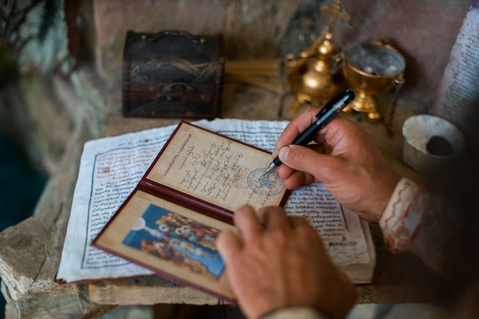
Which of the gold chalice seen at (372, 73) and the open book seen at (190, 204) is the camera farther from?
gold chalice
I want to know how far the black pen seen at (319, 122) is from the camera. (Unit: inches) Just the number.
31.5
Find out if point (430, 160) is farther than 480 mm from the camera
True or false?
true
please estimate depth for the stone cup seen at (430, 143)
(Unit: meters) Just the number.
0.935
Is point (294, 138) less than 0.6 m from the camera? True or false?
false
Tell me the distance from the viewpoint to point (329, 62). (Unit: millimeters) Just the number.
1021
